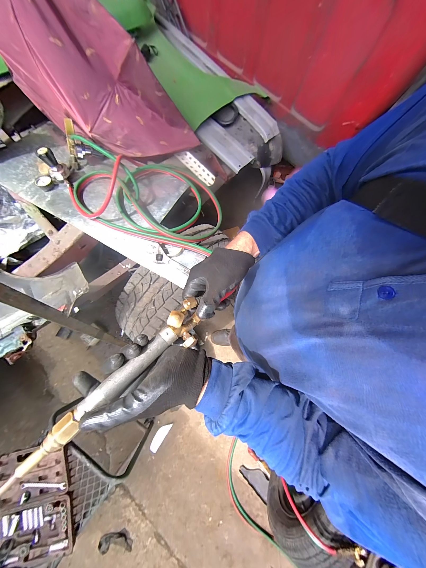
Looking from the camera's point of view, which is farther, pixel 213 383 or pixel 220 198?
pixel 220 198

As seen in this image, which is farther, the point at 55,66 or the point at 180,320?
the point at 55,66

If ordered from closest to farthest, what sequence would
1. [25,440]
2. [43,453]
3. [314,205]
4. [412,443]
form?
1. [412,443]
2. [43,453]
3. [314,205]
4. [25,440]

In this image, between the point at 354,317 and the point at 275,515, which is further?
the point at 275,515

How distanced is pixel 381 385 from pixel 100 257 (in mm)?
1393

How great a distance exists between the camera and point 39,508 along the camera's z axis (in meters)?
0.756

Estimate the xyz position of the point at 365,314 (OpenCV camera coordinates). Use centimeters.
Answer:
(14.0, 2.8, 17.2)

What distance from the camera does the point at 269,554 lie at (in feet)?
3.869

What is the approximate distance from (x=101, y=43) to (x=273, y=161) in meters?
0.858

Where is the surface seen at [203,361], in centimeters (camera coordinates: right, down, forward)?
(-1.3, 11.3, 27.4)

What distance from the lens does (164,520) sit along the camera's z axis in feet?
3.976

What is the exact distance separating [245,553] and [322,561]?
86.4 cm

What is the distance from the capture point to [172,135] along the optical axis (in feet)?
2.654

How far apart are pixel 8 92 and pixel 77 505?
182.1 cm

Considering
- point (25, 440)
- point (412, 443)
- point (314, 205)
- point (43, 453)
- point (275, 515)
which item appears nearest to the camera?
point (412, 443)

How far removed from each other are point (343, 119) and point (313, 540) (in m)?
1.857

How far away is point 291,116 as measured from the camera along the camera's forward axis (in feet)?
3.618

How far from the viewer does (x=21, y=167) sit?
0.821 metres

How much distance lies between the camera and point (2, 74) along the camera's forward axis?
31.38 inches

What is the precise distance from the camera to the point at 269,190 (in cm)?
95.1

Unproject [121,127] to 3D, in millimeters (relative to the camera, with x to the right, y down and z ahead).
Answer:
(-362, -618, 740)

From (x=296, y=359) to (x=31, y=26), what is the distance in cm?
107.4

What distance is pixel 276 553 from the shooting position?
3.913 feet
